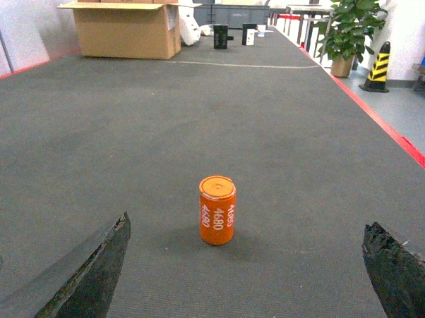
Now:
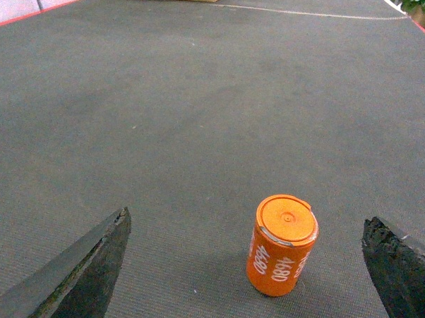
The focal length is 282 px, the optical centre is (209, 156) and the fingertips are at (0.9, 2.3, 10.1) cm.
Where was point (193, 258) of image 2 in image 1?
[163, 231]
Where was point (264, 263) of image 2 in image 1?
[207, 217]
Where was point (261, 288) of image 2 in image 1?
[209, 240]
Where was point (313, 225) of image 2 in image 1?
[232, 188]
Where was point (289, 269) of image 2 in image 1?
[222, 218]
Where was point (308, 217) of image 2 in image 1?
[229, 185]
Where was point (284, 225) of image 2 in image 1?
[216, 190]
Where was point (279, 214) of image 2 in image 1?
[212, 185]
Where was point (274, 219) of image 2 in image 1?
[210, 188]
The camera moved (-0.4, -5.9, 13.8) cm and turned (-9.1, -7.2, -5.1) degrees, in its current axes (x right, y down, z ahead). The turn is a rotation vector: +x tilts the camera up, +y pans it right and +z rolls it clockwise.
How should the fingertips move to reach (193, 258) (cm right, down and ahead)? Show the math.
In image 1: (163, 231)
Lens distortion: small
Corrected for the turn = (163, 231) rotated by (9.1, 7.2, 5.1) degrees = (195, 181)
Disparity in y = 181 − 258 = -77 px
Pixels from centre = 181 − 156 = 25 px
Depth = (focal length × move down − pixels from centre × move ahead) ÷ disparity = (282 × (-5.9) − 25 × 13.8) ÷ (-77) = (-1663.8 − 345) ÷ (-77) = -2008.8 ÷ (-77) = 26.1 cm
Right of the camera = (x − centre x) × depth ÷ focal length = (193 − 209) × 26.1 ÷ 282 = -1.5 cm
Down from the camera = (y − centre y) × depth ÷ focal length = (258 − 156) × 26.1 ÷ 282 = 9.4 cm
Offset = (right, down, depth) − fingertips = (-1.5, 9.4, 26.1) − (0.9, 2.3, 10.1) = (-2.4, 7.1, 16.0) cm
Between the fingers? no
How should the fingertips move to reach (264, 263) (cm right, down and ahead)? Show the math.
In image 1: (207, 217)
Lens distortion: small
Corrected for the turn = (207, 217) rotated by (9.1, 7.2, 5.1) degrees = (239, 173)
Disparity in y = 173 − 263 = -90 px
Pixels from centre = 173 − 156 = 17 px
Depth = (focal length × move down − pixels from centre × move ahead) ÷ disparity = (282 × (-5.9) − 17 × 13.8) ÷ (-90) = (-1663.8 − 234.6) ÷ (-90) = -1898.4 ÷ (-90) = 21.1 cm
Right of the camera = (x − centre x) × depth ÷ focal length = (264 − 209) × 21.1 ÷ 282 = 4.1 cm
Down from the camera = (y − centre y) × depth ÷ focal length = (263 − 156) × 21.1 ÷ 282 = 8.0 cm
Offset = (right, down, depth) − fingertips = (4.1, 8.0, 21.1) − (0.9, 2.3, 10.1) = (3.2, 5.7, 11.0) cm
Between the fingers? no
